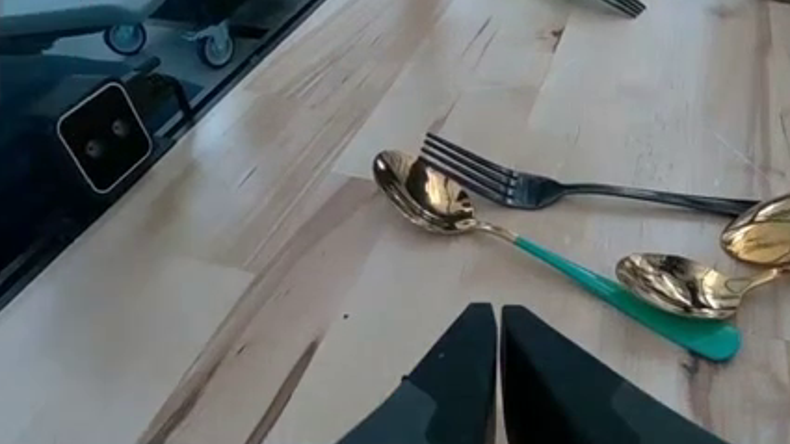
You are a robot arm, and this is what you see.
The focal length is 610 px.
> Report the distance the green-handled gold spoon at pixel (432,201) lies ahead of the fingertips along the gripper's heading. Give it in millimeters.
166 millimeters.
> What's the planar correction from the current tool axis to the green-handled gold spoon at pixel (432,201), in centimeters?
1.6 centimeters to the left, then 3.0 centimeters down.
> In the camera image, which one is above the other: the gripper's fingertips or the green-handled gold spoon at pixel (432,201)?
The green-handled gold spoon at pixel (432,201).
